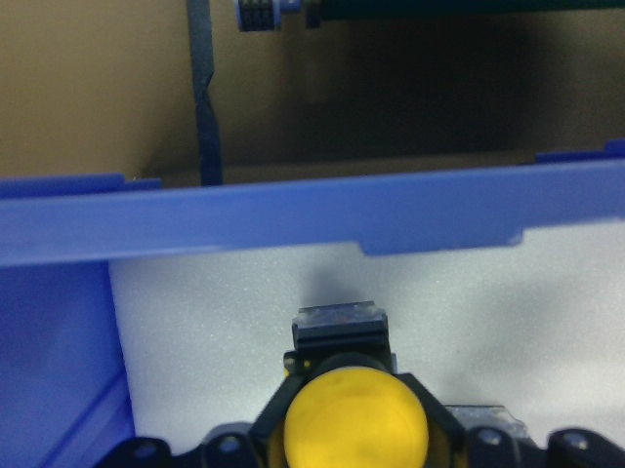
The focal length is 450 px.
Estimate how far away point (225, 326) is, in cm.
19.8
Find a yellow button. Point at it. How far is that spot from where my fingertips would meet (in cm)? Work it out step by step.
Where the fingertips would meet: at (347, 397), depth ≈ 16.0 cm
Yellow button: at (354, 418), depth ≈ 12.5 cm
Forward = object depth - fingertip depth = 12.5 - 16.0 = -3.5 cm
Right of the fingertips ≈ -0.1 cm
Down from the fingertips ≈ -0.7 cm
Distance = sqrt(forward^2 + right^2 + down^2) = sqrt((-3.5)^2 + (-0.1)^2 + (-0.7)^2) = 3.6 cm
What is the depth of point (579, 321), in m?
0.204
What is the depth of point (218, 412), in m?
0.203
